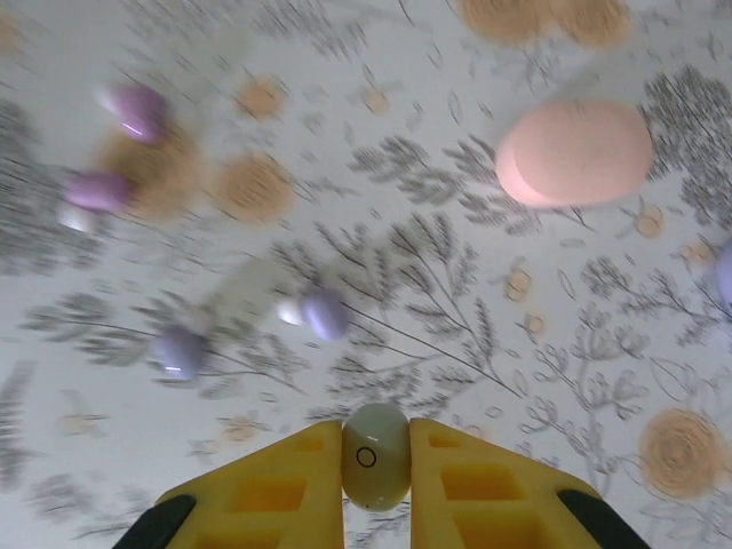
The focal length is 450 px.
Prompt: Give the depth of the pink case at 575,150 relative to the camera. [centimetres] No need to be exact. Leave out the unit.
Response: 17

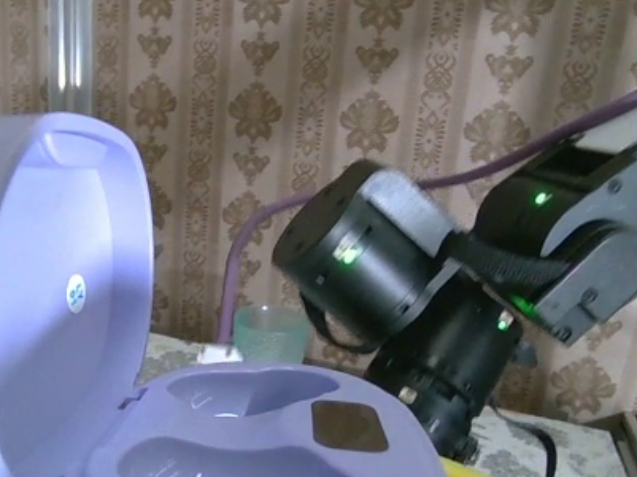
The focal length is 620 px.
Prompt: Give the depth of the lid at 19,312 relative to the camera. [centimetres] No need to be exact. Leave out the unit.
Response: 7

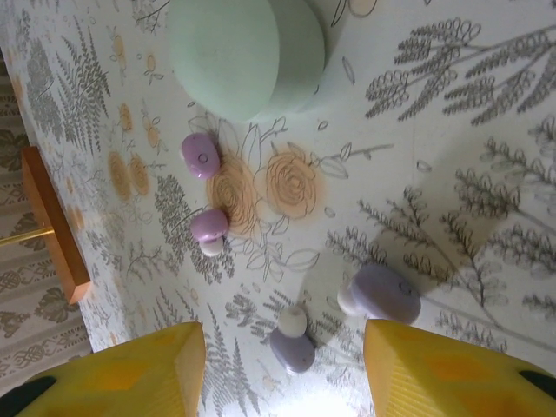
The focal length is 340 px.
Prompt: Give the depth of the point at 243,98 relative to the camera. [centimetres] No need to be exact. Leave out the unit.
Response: 10

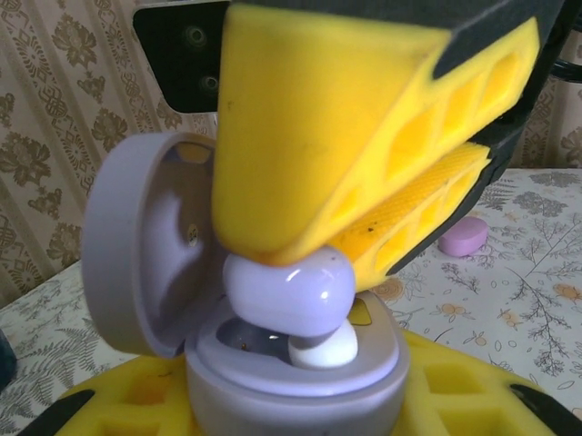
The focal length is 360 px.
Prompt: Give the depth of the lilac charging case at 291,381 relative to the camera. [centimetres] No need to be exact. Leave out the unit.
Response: 5

